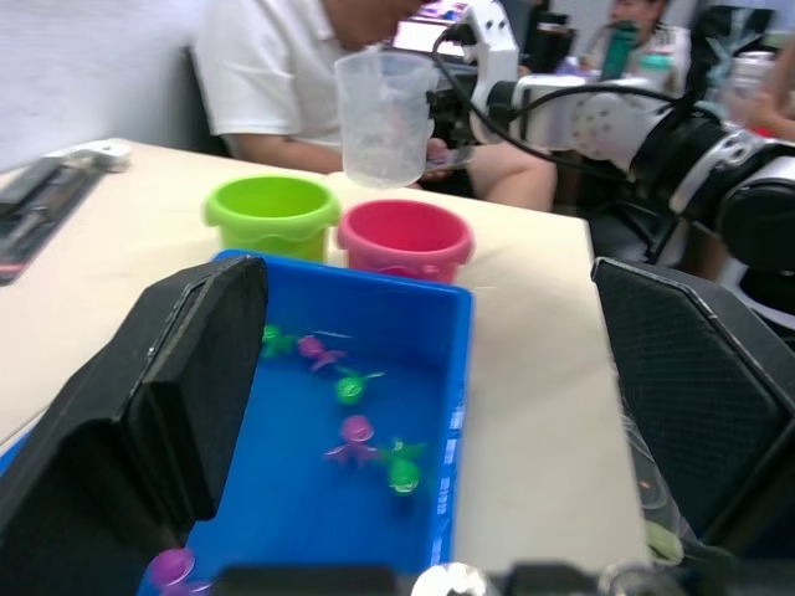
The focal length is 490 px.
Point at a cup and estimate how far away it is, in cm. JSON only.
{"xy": [381, 86], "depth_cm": 38.3}
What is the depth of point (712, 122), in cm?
32.2
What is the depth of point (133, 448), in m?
0.056
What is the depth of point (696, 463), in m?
0.069
